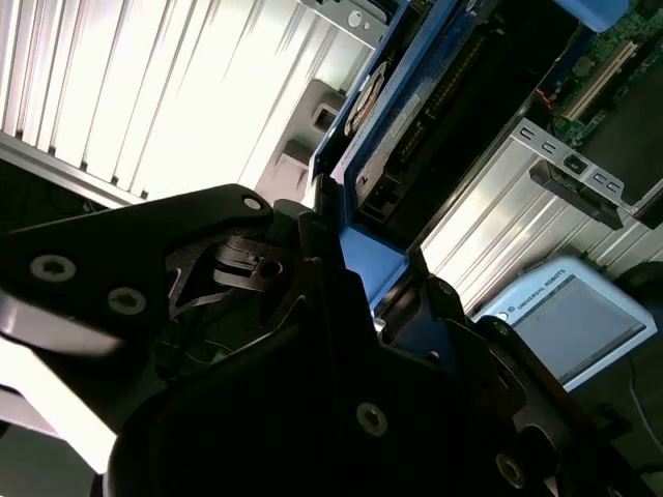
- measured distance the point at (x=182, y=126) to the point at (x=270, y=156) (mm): 109
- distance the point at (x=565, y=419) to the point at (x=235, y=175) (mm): 472
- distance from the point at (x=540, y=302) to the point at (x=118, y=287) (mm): 595
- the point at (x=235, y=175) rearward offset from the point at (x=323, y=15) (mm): 246
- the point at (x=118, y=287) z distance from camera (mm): 69
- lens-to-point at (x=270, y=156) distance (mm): 498
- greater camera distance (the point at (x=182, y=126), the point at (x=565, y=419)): point at (x=182, y=126)
